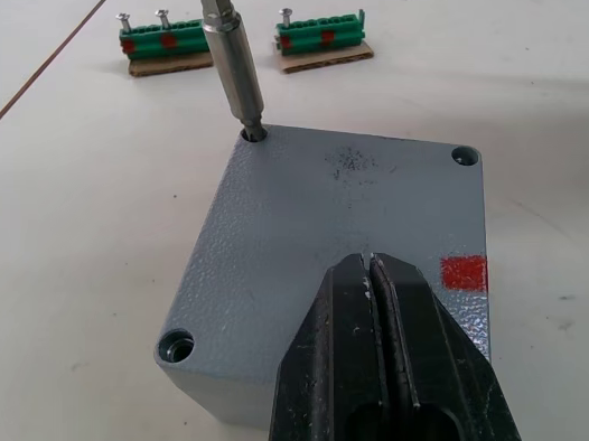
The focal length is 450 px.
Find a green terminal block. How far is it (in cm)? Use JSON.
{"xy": [340, 31], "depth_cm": 23.7}
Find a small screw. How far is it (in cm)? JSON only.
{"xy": [161, 12], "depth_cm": 22.3}
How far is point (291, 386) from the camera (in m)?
0.062
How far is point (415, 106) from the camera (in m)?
0.225
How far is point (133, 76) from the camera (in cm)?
23.8
